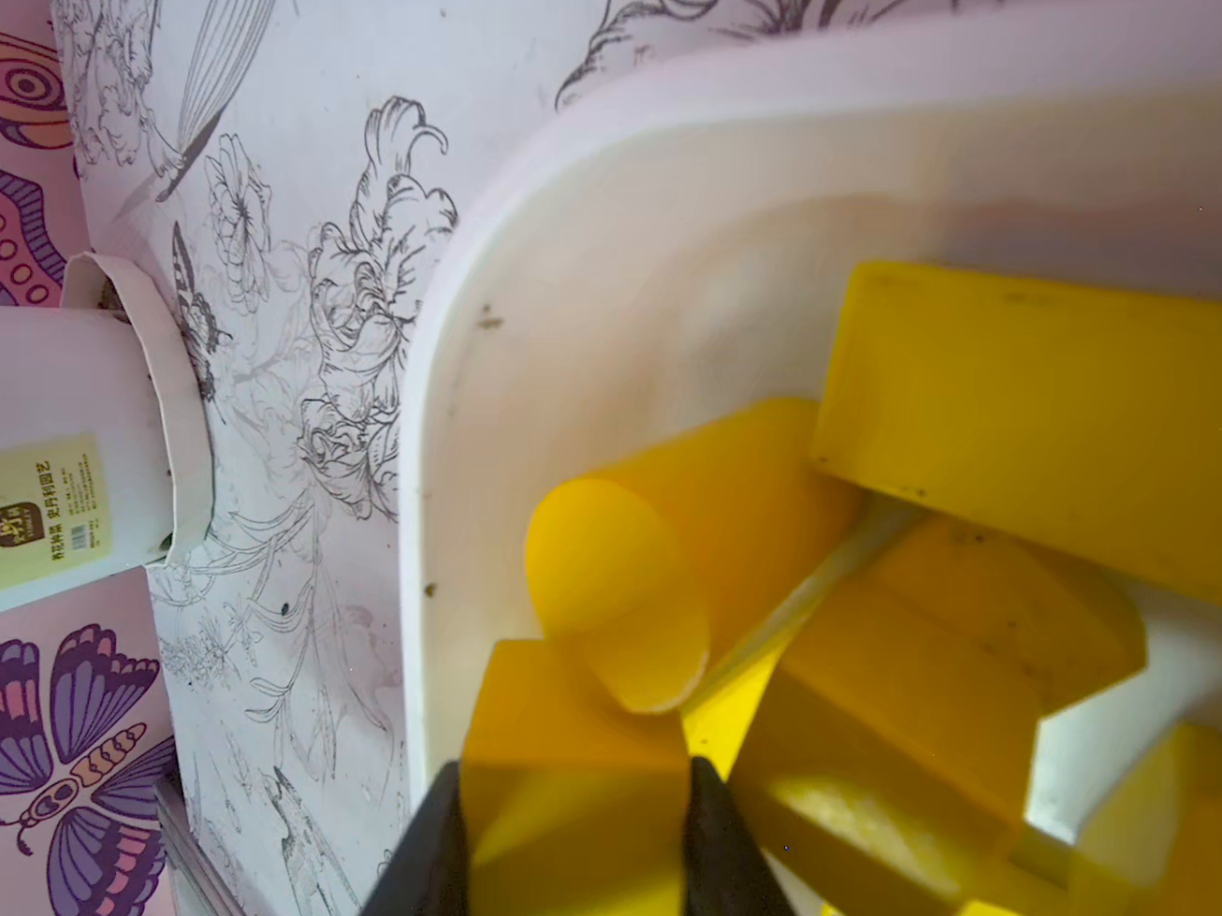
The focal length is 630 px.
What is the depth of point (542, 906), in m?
0.086
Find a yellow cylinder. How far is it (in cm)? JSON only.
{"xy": [615, 558], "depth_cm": 7.8}
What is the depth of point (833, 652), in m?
0.086
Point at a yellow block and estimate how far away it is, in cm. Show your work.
Position in the image: (564, 812)
Opposite edges: (460, 796), (686, 806)
Apparent size = sqrt((686 - 460)^2 + (806 - 796)^2) = 226 px
Physical size ≈ 3.0 cm
Depth = focal length * physical size / apparent size = 630 * 3.0 / 226 = 8.4 cm
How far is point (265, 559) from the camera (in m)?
0.306
